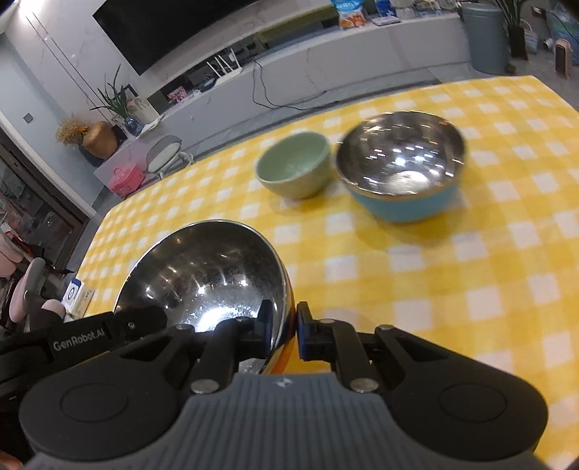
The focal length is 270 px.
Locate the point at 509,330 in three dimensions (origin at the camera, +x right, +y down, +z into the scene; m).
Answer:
(0.177, 0.068, 0.151)

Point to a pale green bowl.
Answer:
(295, 166)

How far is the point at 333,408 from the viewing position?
0.05 meters

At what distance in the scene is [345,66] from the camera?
4.177 feet

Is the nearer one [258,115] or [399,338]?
[399,338]

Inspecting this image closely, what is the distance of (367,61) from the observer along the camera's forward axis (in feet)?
4.03

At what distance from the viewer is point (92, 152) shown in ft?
6.22

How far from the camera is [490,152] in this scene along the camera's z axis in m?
0.24

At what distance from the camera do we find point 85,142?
1.81 metres

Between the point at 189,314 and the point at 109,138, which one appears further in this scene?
the point at 109,138

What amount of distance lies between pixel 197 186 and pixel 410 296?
425mm

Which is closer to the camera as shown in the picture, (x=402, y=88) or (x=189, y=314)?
(x=189, y=314)

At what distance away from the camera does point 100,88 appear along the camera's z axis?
1574mm

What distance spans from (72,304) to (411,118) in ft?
2.16

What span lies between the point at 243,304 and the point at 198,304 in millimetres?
37

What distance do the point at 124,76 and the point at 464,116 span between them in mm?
2247

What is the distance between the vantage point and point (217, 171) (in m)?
0.49

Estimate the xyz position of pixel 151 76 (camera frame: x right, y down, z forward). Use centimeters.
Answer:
(-101.4, -126.6, 157.5)
